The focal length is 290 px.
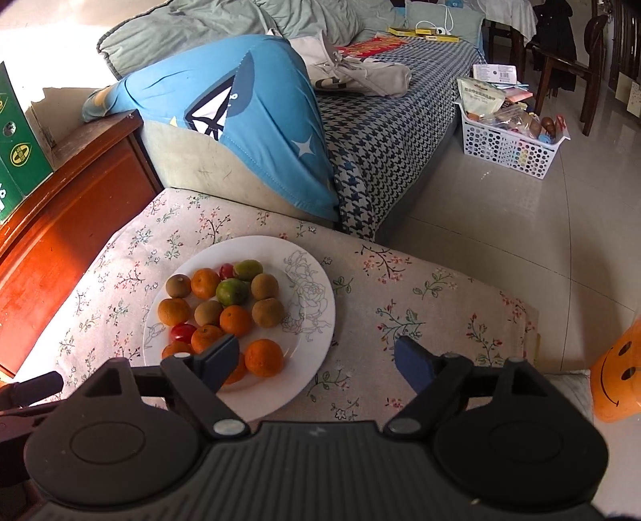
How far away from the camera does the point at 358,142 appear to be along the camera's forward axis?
0.422 m

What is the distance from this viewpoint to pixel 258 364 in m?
0.223

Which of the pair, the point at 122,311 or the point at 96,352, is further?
the point at 122,311

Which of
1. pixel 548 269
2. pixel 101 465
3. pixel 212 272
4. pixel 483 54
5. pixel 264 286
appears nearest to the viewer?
pixel 101 465

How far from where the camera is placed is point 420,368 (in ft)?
0.324

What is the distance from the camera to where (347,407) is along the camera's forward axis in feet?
0.727

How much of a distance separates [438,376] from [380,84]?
1.809ft

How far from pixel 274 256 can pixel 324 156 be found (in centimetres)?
12.9

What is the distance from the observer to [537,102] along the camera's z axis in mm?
1147

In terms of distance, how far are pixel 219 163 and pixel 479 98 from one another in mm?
908

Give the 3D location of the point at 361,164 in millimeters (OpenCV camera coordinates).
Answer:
(68, -157, 427)

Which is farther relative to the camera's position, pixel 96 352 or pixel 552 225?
pixel 552 225

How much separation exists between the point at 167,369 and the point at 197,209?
1.207 ft

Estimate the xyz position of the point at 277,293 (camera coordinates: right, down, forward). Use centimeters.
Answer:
(-3.7, 2.4, 28.6)

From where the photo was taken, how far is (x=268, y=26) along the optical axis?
0.690 m

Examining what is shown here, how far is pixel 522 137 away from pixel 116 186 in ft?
3.726

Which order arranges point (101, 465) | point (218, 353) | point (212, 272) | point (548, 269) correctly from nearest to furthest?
point (101, 465), point (218, 353), point (212, 272), point (548, 269)

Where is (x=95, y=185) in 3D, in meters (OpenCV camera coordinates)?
(-0.345, -0.131, 0.360)

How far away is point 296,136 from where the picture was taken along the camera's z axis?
281mm

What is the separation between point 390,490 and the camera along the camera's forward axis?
0.039 metres

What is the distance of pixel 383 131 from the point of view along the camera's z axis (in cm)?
47.4

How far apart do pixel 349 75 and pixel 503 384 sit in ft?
1.640
